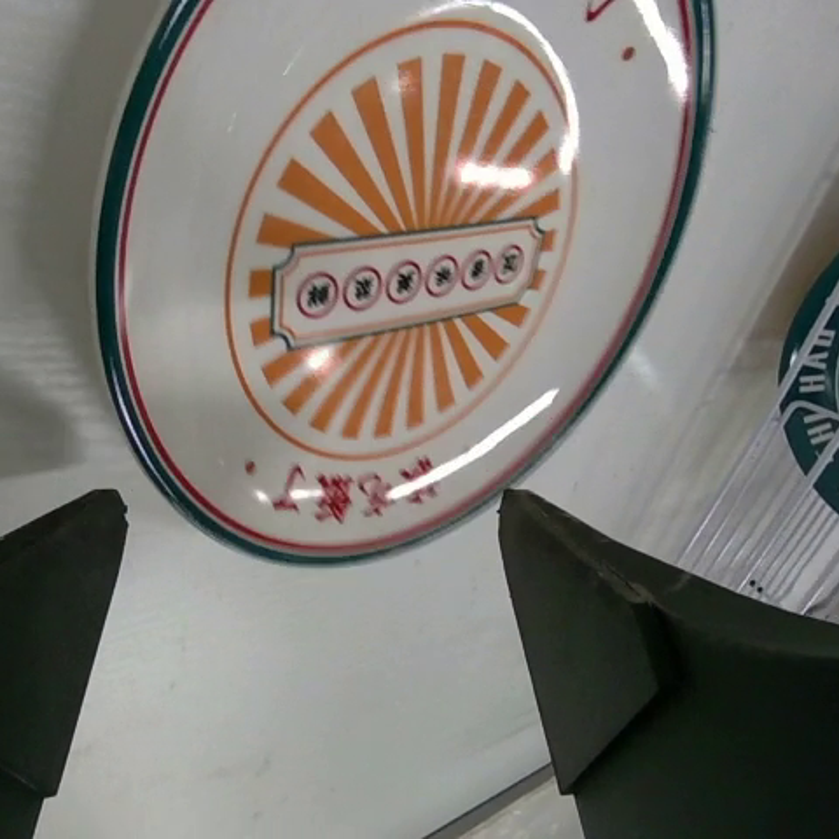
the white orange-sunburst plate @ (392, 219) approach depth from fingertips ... 0.06 m
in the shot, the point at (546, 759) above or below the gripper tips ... below
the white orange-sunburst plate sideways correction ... 0.02 m to the right
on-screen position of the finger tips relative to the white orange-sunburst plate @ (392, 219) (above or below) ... below
